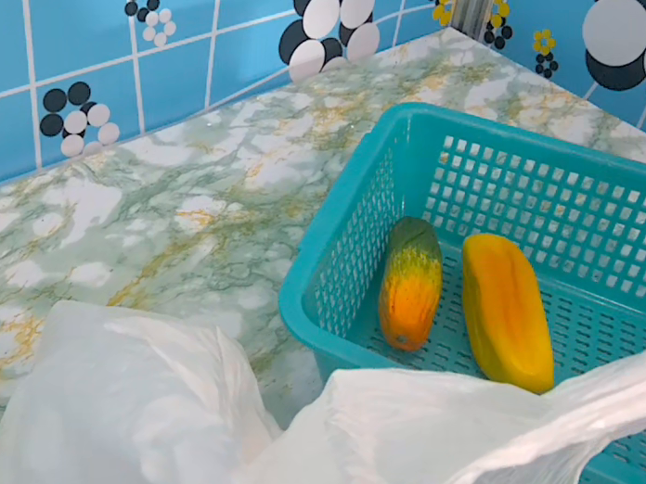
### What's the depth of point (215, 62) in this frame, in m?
It's about 0.685 metres away.

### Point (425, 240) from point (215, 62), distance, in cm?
They're about 32.9 centimetres apart.

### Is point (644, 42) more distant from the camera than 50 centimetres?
yes

